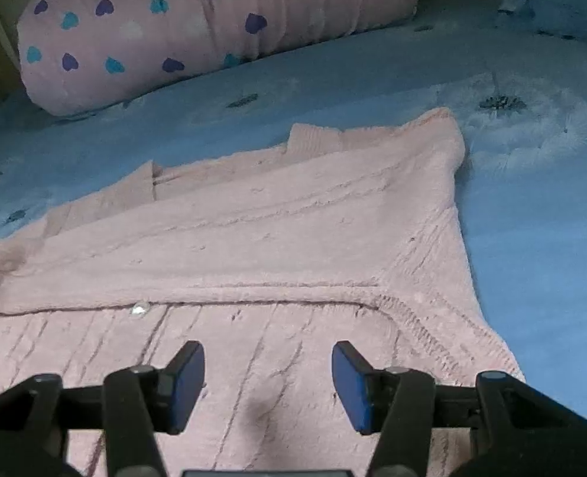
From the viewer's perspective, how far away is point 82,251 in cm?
33.5

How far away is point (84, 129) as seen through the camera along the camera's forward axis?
79.9 centimetres

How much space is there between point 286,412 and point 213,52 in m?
0.735

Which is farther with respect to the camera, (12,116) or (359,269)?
(12,116)

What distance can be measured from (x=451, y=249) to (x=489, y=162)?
113 millimetres

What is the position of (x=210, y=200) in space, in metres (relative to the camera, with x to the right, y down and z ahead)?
(-0.063, -0.029, 0.333)

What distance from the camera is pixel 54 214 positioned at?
16.59 inches

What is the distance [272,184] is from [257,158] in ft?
0.235

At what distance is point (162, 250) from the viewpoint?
11.58 inches

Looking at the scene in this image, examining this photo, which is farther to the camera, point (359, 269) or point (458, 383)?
point (359, 269)

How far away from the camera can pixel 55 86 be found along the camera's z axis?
2.652 feet

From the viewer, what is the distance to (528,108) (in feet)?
1.097

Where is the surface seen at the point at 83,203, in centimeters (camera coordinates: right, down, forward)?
(-22.0, -3.8, 42.5)

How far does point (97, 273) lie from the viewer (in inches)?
11.63

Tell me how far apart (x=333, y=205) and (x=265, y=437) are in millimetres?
159

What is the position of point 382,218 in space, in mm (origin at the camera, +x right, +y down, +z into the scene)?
(50, -11, 243)

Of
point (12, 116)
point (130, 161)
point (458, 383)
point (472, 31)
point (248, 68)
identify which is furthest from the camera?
point (12, 116)

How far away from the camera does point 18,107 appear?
129.4 centimetres

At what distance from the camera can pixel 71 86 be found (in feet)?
2.634

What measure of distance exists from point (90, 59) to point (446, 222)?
0.805 metres

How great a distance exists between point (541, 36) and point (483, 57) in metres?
0.129

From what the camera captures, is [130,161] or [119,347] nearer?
[119,347]

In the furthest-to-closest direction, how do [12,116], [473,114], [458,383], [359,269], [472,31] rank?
[12,116]
[472,31]
[473,114]
[359,269]
[458,383]
